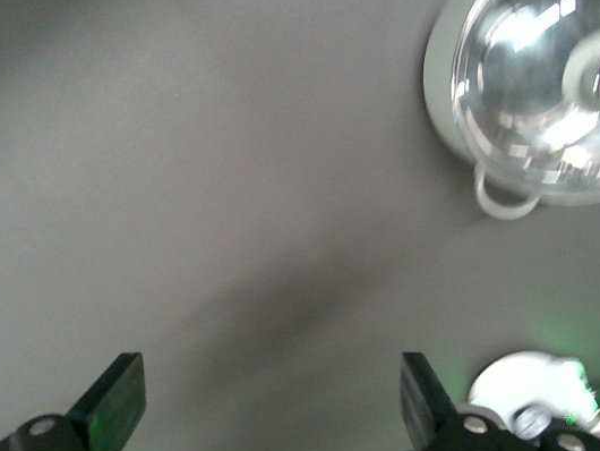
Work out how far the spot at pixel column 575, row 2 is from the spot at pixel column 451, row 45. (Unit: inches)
6.4
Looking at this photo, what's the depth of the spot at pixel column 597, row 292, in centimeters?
63.3
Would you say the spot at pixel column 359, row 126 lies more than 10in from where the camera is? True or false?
True.
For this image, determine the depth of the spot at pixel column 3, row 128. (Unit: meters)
0.575
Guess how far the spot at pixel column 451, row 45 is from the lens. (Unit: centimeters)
42.3
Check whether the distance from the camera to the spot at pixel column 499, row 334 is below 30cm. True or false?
False.
